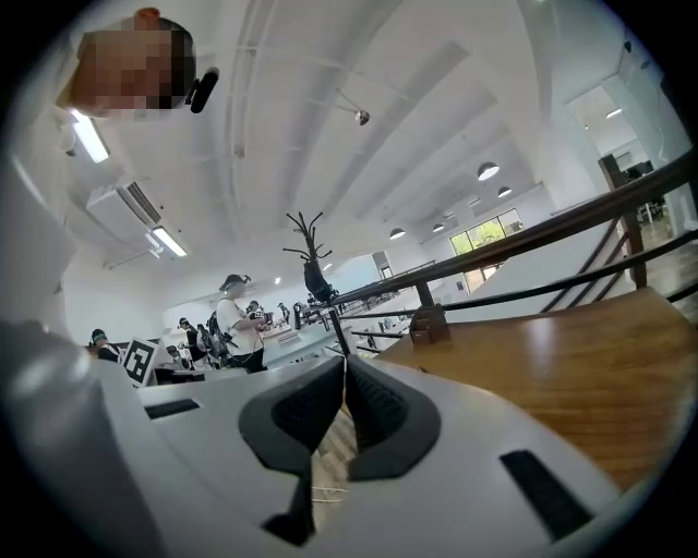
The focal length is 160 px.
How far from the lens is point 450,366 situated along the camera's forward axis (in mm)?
416

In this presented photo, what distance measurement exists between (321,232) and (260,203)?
2331mm

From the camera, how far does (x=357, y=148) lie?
117.57 inches

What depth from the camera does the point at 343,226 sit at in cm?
574.9

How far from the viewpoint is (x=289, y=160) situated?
266.8cm

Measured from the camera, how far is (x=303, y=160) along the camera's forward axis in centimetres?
273.8

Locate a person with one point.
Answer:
[241, 323]

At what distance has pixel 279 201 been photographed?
3700 mm

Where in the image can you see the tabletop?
(566,370)

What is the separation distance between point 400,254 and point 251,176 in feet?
18.353

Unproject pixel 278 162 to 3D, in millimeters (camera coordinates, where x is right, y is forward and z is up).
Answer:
(-1347, 2608, 2127)

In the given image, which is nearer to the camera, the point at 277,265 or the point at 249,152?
the point at 249,152

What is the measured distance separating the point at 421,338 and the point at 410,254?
6324mm

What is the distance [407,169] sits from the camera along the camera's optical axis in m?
3.923

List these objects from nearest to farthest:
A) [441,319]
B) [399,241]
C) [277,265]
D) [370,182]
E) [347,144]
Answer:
[441,319] → [347,144] → [370,182] → [277,265] → [399,241]

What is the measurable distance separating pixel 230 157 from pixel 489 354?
332.9 centimetres

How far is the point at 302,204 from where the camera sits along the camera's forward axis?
4.290m

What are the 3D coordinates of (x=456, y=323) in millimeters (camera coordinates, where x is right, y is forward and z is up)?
(497, 677, -224)

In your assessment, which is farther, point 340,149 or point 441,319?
point 340,149
